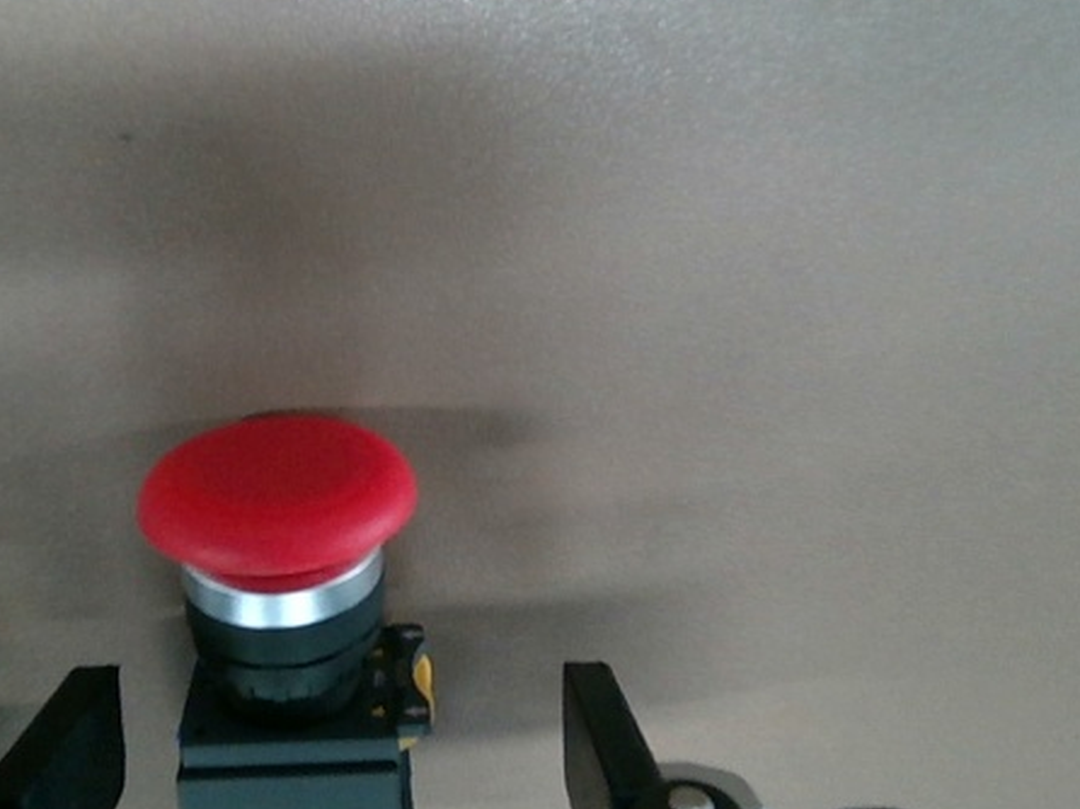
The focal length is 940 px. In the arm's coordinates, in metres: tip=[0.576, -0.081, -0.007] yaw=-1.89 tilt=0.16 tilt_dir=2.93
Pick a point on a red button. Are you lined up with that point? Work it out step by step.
Red button: at (270, 502)
Where the gripper would land: (341, 696)
Offset right in the picture ≈ -0.007 m
Offset up in the picture ≈ 0.047 m
Picture right, in the arm's axes = (cos(yaw), sin(yaw)) = (cos(-1.89), sin(-1.89)) = (-0.314, -0.949)
Picture up, in the arm's axes = (-sin(yaw), cos(yaw)) = (0.949, -0.314)
Move = offset right · picture right + offset up · picture up = -0.007 · (-0.314, -0.949) + 0.047 · (0.949, -0.314) = (0.047, -0.008) m
New position = tip + move = (0.576, -0.081) + (0.047, -0.008) = (0.623, -0.089) m
Distance to move = √(0.047² + (-0.008)²) = 0.048 m
Lined up (within 0.02 m)? 0.048 ≥ 0.02, so no
